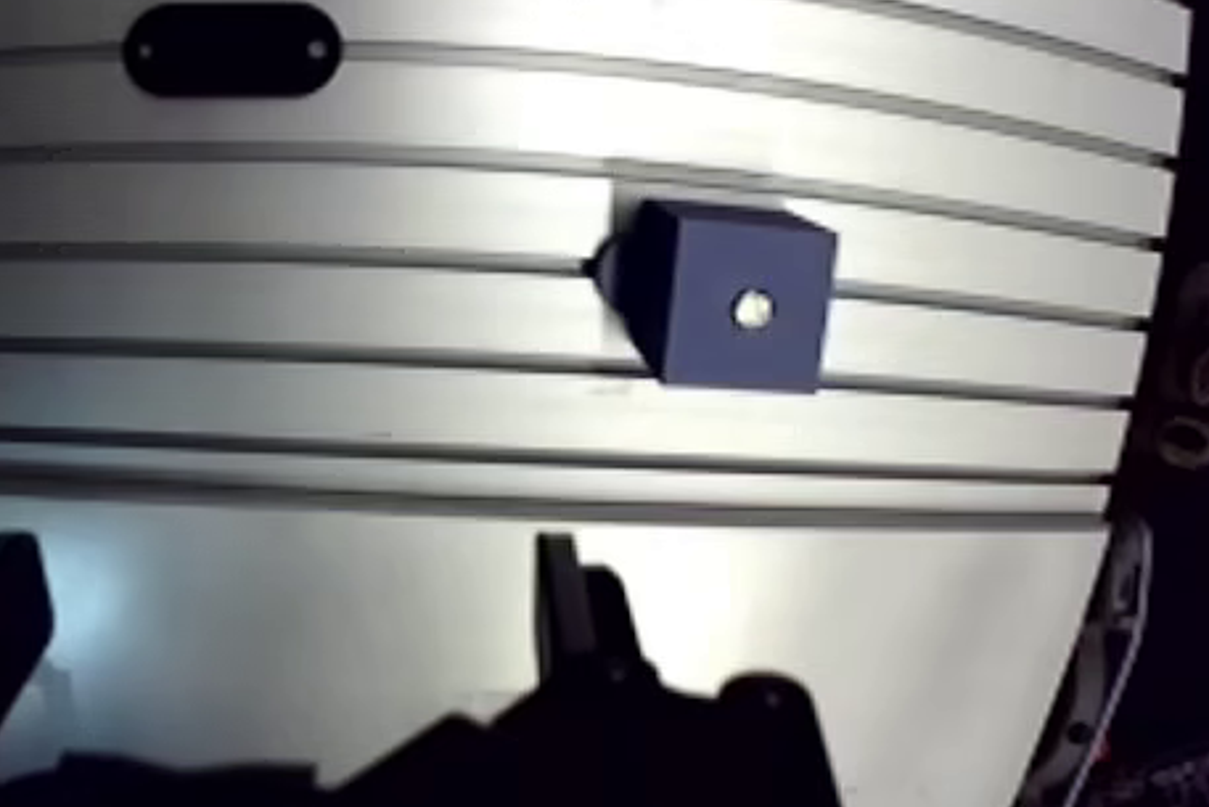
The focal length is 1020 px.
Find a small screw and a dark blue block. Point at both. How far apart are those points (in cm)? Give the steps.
Small screw: pixel (757, 308), depth ≈ 42.7 cm
Dark blue block: pixel (712, 276), depth ≈ 42.2 cm
Offset across the image ≈ 2.5 cm
Depth offset = 42.7 - 42.2 = 0.5 cm
Straight-line distance = sqrt(offset across the image^2 + depth offset^2) = sqrt(2.5^2 + 0.5^2) = 2.5 cm
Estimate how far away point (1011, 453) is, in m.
0.53
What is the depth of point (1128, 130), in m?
0.47
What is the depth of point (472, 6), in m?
0.44
